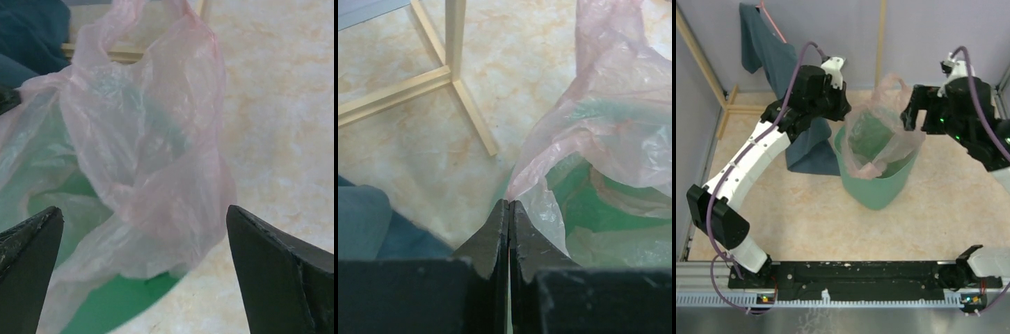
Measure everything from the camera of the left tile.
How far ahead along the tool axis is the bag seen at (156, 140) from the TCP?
8.8cm.
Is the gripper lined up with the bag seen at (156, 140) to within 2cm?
No.
